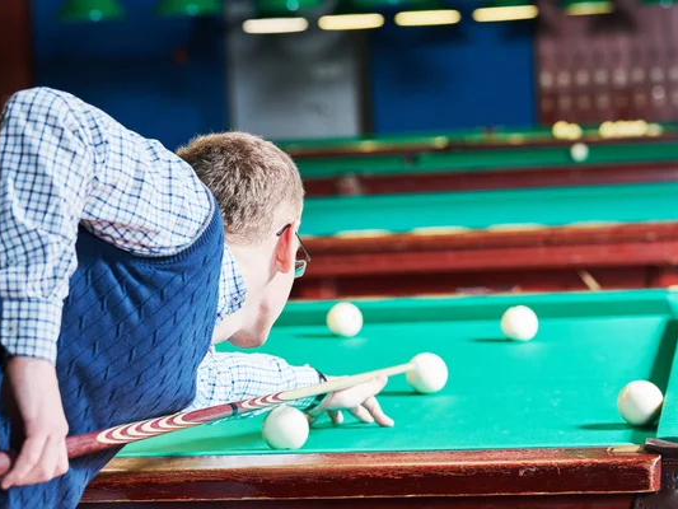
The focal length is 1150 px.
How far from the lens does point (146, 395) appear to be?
5.20ft

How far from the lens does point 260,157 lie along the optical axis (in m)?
1.61

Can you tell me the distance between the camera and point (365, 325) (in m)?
2.96

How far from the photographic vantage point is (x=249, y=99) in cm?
1135

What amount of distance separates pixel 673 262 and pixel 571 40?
7531mm

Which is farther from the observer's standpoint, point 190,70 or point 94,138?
point 190,70

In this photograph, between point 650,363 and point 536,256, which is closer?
point 650,363

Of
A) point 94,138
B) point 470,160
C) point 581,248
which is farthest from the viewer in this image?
point 470,160

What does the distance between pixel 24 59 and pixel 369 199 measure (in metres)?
7.97

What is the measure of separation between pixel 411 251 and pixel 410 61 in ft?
24.3

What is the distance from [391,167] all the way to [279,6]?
1542mm

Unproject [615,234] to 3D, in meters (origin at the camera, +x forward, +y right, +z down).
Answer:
(3.87, 0.92, -0.07)

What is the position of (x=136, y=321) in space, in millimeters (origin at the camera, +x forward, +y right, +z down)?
(1479, -260, 86)

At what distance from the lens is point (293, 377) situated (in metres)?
2.07

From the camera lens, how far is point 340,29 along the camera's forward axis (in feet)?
36.6

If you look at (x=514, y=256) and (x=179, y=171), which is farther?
(x=514, y=256)

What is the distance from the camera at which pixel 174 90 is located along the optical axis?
1145 centimetres

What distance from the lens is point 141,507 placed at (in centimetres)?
163

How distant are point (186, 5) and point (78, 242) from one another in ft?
20.9

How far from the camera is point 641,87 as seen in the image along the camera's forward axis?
11.2 m

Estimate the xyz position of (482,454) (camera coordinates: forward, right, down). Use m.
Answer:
(1.58, 0.20, 0.27)

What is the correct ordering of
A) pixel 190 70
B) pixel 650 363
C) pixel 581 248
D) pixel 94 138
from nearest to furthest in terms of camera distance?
1. pixel 94 138
2. pixel 650 363
3. pixel 581 248
4. pixel 190 70

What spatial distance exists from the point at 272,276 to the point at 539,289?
2384 millimetres
